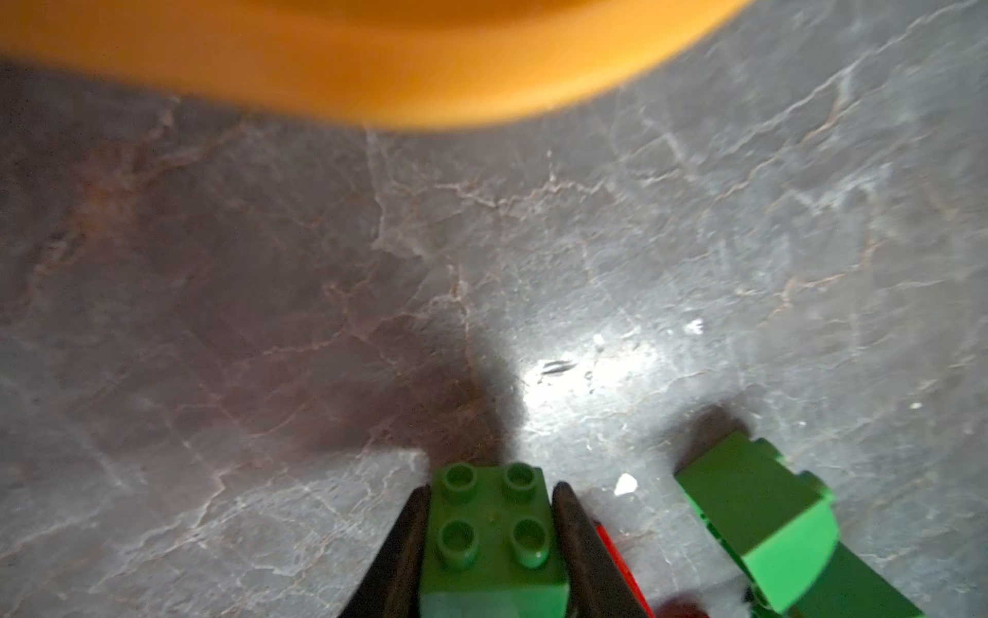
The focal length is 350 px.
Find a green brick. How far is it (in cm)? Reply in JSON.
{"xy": [763, 507], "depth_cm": 10.7}
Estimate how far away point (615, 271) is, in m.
0.105
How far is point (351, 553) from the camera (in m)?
0.117
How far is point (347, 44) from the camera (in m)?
0.074
